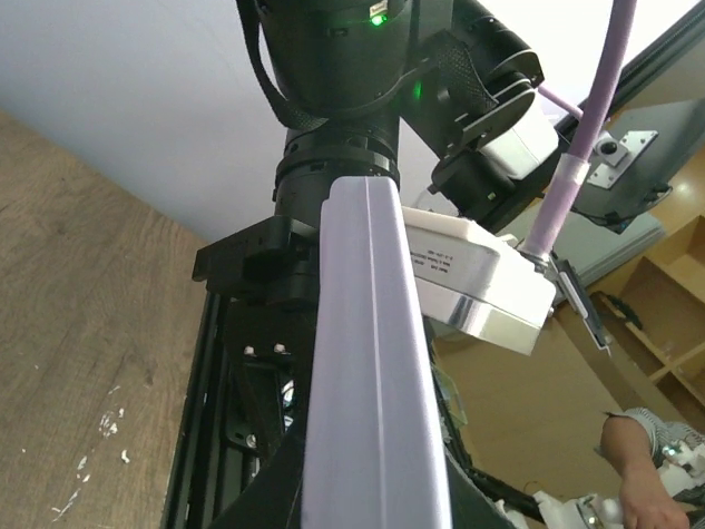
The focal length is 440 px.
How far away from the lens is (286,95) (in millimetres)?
184

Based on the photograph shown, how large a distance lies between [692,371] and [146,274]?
384.8 cm

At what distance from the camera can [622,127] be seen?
84.5 cm

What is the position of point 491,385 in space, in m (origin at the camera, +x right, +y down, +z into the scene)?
(1.109, 0.967, 3.445)

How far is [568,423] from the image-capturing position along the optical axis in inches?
118.94

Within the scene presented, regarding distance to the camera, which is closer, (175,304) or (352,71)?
(352,71)

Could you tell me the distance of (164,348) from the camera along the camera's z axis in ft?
1.68

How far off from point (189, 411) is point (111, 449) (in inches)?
3.82

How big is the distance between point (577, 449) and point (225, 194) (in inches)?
121.29

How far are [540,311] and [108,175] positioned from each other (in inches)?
29.17

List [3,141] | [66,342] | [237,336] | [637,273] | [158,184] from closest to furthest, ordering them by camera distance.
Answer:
[237,336]
[66,342]
[3,141]
[158,184]
[637,273]

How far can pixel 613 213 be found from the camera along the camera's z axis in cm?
64.0

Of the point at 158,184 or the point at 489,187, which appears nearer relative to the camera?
the point at 489,187

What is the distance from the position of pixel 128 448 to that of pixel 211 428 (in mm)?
93

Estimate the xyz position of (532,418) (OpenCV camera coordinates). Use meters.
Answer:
(1.318, 1.123, 3.145)

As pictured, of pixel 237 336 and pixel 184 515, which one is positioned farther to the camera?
pixel 184 515

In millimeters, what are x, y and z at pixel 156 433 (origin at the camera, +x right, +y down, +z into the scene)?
(-194, 168, 429)

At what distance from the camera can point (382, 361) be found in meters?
0.07

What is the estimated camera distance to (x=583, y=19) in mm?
673

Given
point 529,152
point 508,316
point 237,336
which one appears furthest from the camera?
point 529,152

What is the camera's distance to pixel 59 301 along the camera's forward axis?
45.0 centimetres

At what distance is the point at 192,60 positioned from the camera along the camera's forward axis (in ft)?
2.08

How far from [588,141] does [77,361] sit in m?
0.46
